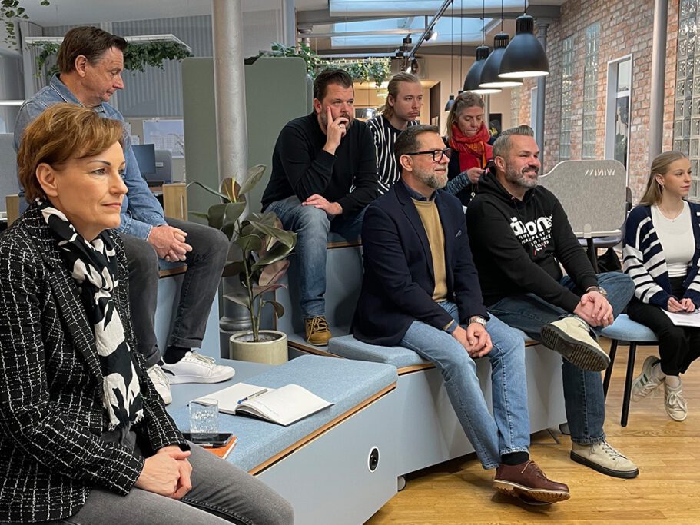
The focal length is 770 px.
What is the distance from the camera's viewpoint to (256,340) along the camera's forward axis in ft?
10.8

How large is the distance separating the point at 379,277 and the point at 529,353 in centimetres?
77

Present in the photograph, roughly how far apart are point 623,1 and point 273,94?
222 inches

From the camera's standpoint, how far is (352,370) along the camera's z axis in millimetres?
2688

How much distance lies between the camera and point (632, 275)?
3692mm

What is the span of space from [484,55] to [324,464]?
685cm

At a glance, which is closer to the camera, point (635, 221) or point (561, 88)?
point (635, 221)

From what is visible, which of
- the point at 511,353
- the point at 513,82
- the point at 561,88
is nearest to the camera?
the point at 511,353

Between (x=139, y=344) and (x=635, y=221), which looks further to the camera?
(x=635, y=221)

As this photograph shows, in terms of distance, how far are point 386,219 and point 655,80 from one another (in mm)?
5683

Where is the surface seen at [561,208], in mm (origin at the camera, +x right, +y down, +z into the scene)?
(978, -249, 3556)

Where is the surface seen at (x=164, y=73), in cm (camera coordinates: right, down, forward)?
(-305, -310, 1256)

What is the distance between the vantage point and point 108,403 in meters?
1.54

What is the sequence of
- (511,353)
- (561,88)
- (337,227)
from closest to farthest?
(511,353), (337,227), (561,88)

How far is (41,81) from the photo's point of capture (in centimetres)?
1249

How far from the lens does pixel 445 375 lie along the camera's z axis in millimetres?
2895

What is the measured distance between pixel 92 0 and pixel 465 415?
383 inches

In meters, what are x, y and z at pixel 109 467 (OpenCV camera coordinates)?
(-0.46, 0.39, 1.46)

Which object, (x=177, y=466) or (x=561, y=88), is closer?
(x=177, y=466)

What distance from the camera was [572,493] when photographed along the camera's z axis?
293 centimetres

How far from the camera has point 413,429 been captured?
9.60 ft

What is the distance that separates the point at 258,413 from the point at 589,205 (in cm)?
317

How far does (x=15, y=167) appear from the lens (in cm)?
440
